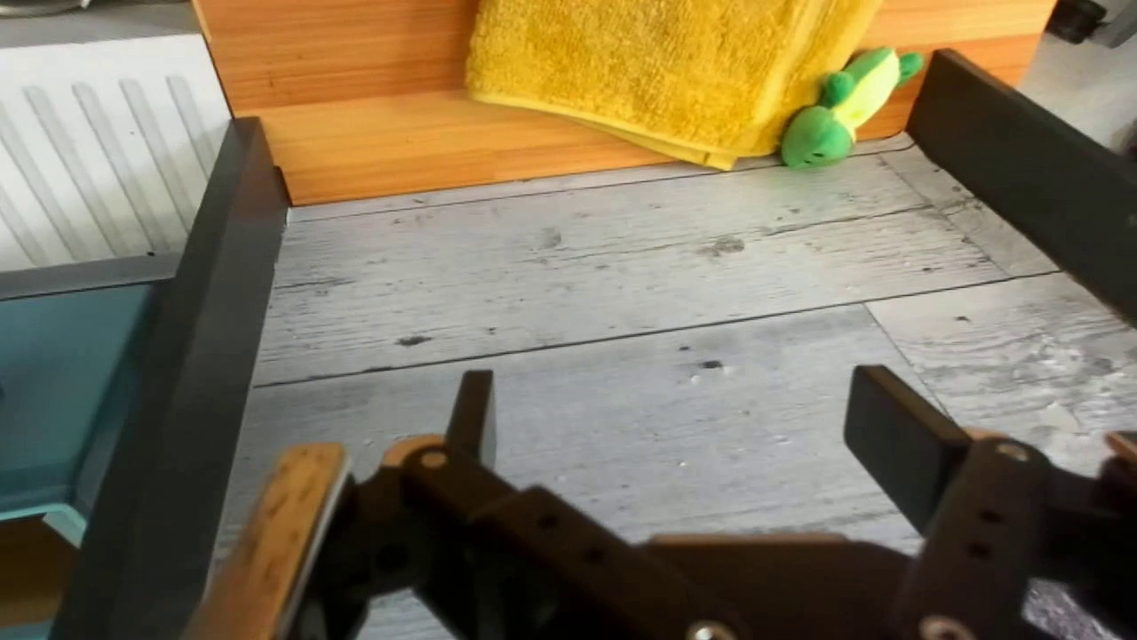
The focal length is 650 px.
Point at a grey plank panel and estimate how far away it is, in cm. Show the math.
Position in the image: (577, 266)
Endpoints: (271, 304), (944, 212)
Apparent span = √((944 - 271)² + (304 - 212)²) = 679 px
Real span ≈ 30.1 cm
Depth = focal length × real span / apparent span = 650 × 30.1 / 679 = 28.8 cm
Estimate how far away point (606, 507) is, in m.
0.196
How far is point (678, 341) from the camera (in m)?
0.246
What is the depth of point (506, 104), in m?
0.286
